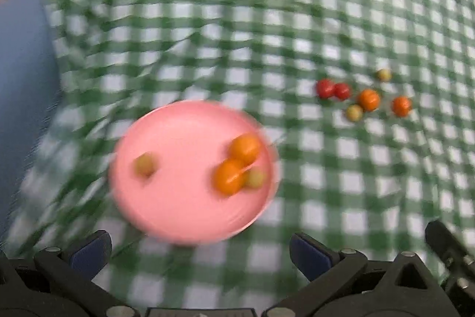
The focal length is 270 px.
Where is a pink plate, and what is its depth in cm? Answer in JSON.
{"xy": [180, 216], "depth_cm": 31.7}
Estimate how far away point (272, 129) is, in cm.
39.1
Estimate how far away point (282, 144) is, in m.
0.376
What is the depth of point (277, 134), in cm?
38.6
